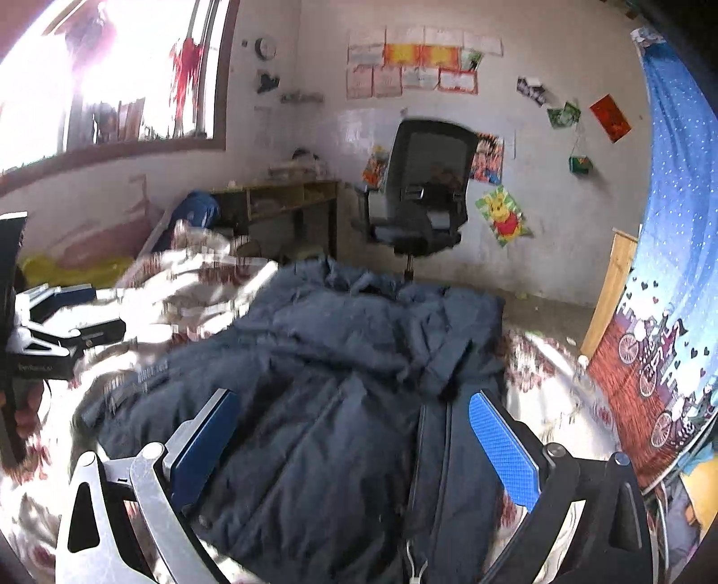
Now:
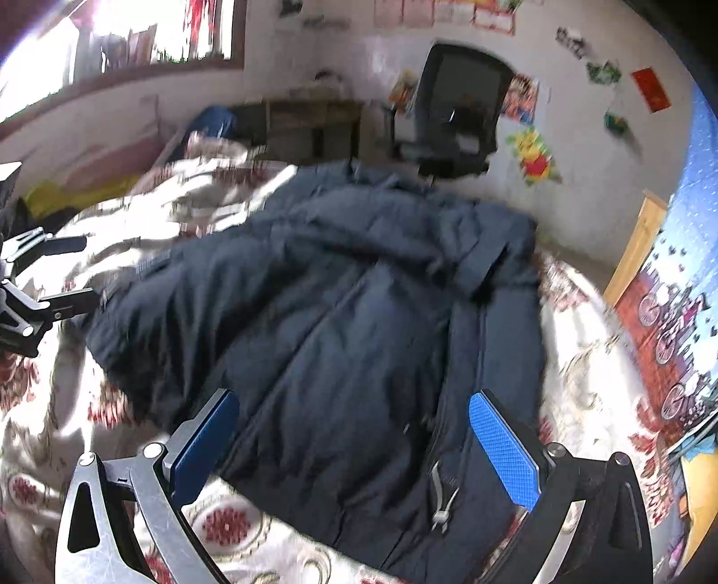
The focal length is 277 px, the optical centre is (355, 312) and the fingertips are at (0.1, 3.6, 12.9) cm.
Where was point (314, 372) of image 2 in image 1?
[303, 477]
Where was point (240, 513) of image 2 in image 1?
out of view
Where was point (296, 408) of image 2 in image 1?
[290, 506]
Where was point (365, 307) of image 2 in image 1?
[342, 421]
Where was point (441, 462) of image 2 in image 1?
[414, 539]
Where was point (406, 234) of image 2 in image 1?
[376, 347]
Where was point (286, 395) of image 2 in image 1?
[281, 496]
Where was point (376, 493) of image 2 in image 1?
[361, 568]
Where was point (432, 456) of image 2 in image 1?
[405, 536]
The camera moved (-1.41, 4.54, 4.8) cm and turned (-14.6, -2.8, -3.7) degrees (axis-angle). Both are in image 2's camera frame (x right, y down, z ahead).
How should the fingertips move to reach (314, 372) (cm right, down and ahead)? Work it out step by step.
Same point in image 1: (303, 477)
Lens distortion: too large to triangulate
Depth ≈ 21.3 cm
Right of the camera = (x - centre x) × depth / focal length = (314 - 355) × 21.3 / 277 = -3.2 cm
Down from the camera = (y - centre y) × depth / focal length = (372 - 312) × 21.3 / 277 = 4.6 cm
Offset = (right, down, depth) - fingertips = (-3.2, 4.6, 21.3) - (0.1, 3.6, 12.9) = (-3.3, 1.0, 8.4) cm
Between the fingers? no
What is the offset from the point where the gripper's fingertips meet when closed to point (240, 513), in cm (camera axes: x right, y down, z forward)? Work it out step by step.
Same point in image 1: out of view, so can't triangulate
Depth ≈ 16.0 cm
Right of the camera ≈ -9.0 cm
Down from the camera ≈ 15.7 cm
Offset = (right, down, depth) - fingertips = (-9.0, 15.7, 16.0) - (0.1, 3.6, 12.9) = (-9.1, 12.1, 3.1) cm
Between the fingers? no
